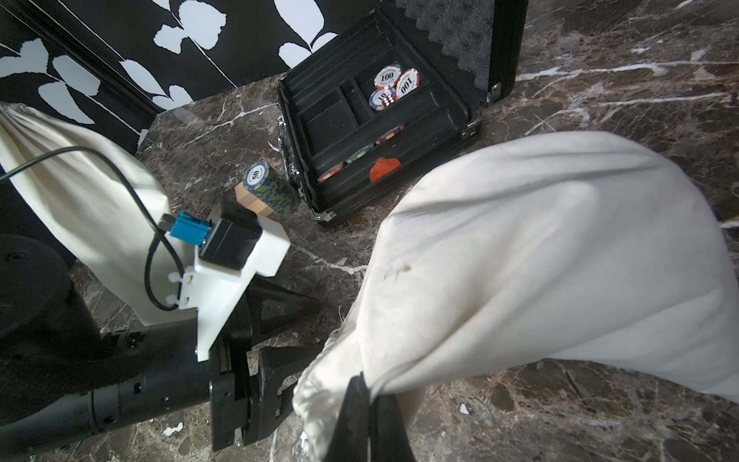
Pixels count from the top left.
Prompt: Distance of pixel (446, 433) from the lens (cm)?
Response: 20.3

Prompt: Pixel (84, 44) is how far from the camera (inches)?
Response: 22.9

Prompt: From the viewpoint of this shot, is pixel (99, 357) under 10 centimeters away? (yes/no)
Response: No.

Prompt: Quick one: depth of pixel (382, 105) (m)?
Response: 0.353

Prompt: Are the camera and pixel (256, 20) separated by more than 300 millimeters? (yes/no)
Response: Yes.

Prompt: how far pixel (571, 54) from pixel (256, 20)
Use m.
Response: 0.511

